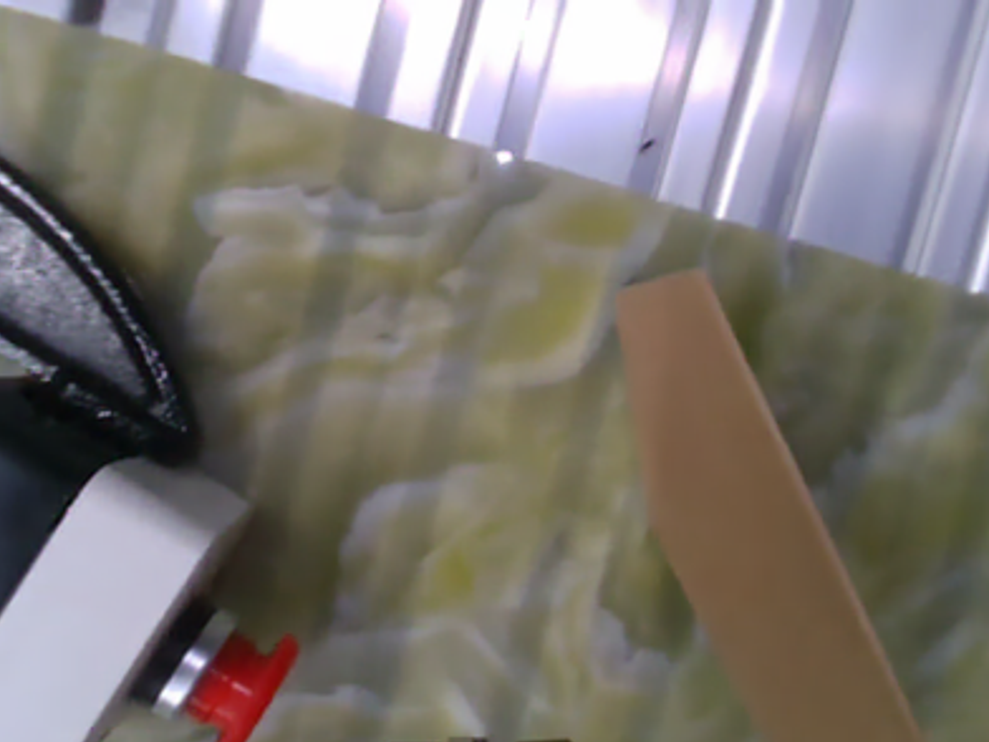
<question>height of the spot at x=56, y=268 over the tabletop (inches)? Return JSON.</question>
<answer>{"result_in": 0.7}</answer>
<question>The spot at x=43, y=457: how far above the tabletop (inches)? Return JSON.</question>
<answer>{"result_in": 2.7}</answer>
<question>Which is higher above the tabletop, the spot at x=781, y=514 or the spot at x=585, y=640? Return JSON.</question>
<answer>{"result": "spot at x=781, y=514"}</answer>
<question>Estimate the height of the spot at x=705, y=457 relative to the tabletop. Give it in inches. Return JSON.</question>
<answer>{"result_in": 1.6}</answer>
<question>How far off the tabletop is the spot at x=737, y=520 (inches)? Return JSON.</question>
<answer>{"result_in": 2.0}</answer>
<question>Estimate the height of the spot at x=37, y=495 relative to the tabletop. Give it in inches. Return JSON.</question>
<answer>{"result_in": 2.8}</answer>
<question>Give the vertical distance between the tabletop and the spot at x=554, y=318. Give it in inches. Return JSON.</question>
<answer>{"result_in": 0.0}</answer>
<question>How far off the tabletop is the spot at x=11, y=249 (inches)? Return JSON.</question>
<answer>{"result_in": 0.7}</answer>
